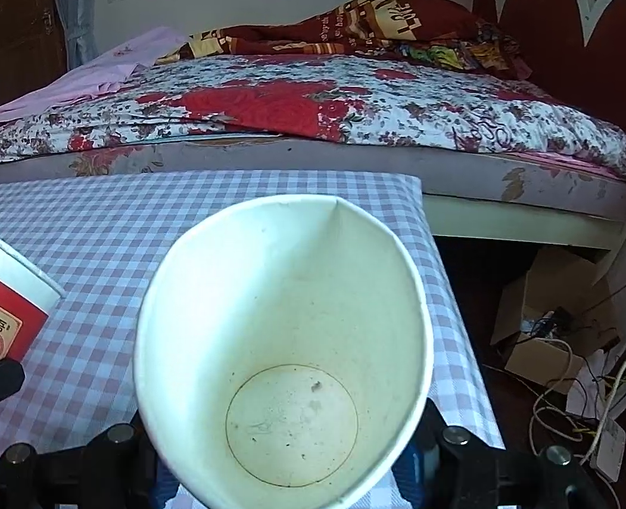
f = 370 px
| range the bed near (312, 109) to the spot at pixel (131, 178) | 33.6 cm. |
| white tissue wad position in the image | White tissue wad not found. |
